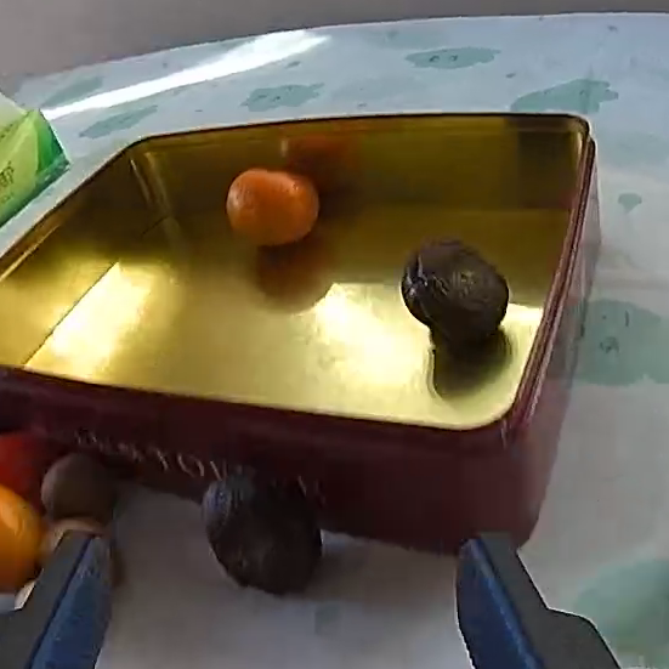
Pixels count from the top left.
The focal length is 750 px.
Operator: What's the minimum gripper opening that fits around the dark wrinkled fruit @ (262, 528)? Round it.
Robot: Approx. 0.03 m.
Operator: Which is closer: the dark wrinkled fruit @ (262, 528), the small red tomato?
Robot: The dark wrinkled fruit.
